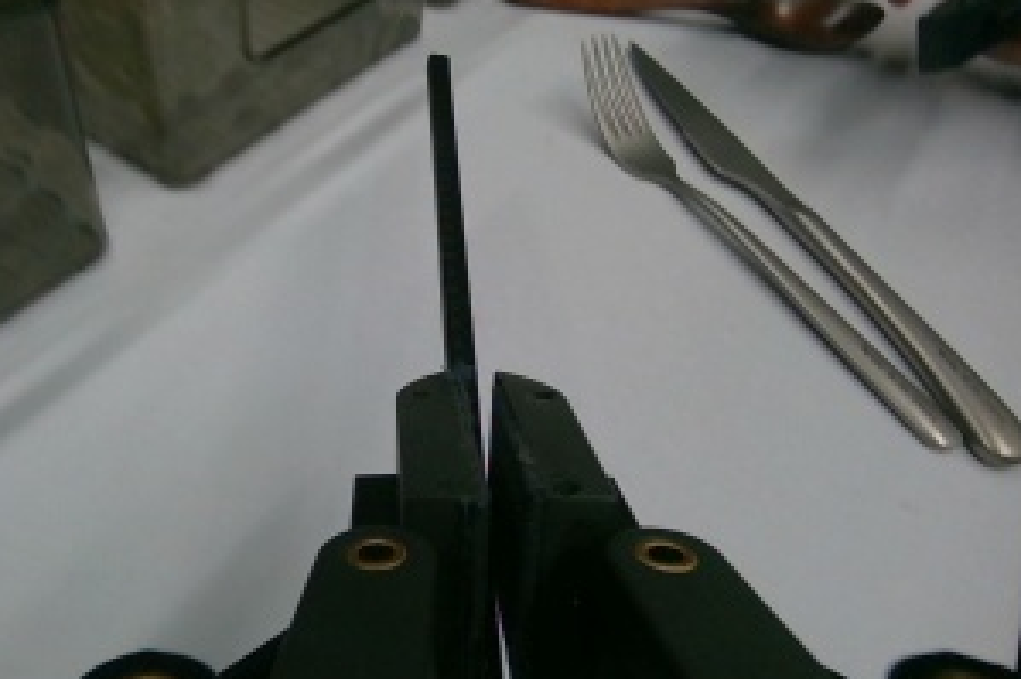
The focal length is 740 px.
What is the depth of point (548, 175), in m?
0.276
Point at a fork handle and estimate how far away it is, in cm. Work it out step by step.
Pixel: (875, 370)
Edge pixels: (690, 184), (950, 445)
Size in the image = √((950 − 690)² + (445 − 184)²) = 368 px
Actual size ≈ 12.1 cm
Distance = focal length × actual size / size in the image = 740 × 12.1 / 368 = 24.3 cm
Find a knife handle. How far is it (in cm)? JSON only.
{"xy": [998, 445], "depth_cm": 21.1}
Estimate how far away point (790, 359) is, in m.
0.233
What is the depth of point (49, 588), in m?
0.167
